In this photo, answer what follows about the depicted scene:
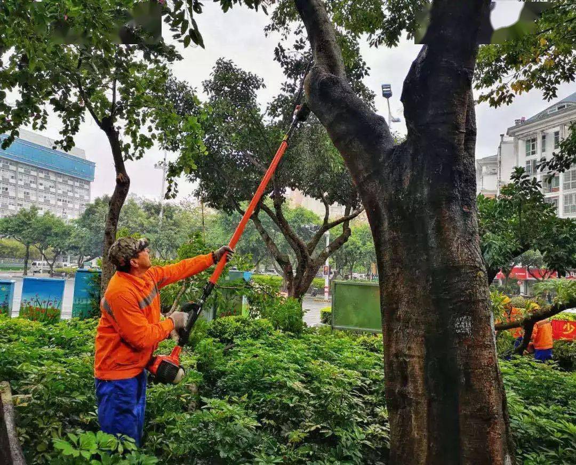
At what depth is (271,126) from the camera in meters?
12.2

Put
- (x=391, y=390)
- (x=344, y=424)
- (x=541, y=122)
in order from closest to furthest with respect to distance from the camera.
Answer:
(x=391, y=390), (x=344, y=424), (x=541, y=122)

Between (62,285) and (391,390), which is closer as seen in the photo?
(391,390)

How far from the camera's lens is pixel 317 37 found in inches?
127

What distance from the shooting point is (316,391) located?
11.4 ft

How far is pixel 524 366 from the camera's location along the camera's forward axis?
5.05m

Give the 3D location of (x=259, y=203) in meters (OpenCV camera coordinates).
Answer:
(-0.77, -0.78, 11.29)

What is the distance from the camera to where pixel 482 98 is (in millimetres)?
7805

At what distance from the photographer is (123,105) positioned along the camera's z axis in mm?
5887

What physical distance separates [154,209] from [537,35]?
2913 centimetres

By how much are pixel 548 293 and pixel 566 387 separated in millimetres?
25982

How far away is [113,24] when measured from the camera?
10.4 ft

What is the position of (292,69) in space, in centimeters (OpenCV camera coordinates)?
(13, -457, 1173)

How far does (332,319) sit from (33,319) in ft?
20.0

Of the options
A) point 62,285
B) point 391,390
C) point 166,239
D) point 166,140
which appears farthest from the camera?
point 166,239

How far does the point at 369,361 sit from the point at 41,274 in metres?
43.7

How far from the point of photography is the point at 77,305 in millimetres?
9523

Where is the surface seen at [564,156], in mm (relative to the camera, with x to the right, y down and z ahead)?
(4515, -1241, 6828)

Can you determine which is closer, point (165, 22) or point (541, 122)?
point (165, 22)

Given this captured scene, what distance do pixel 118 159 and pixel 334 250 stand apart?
315 inches

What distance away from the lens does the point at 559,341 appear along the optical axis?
884cm

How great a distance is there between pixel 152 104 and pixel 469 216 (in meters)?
4.61

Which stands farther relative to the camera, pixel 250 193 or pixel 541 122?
pixel 541 122
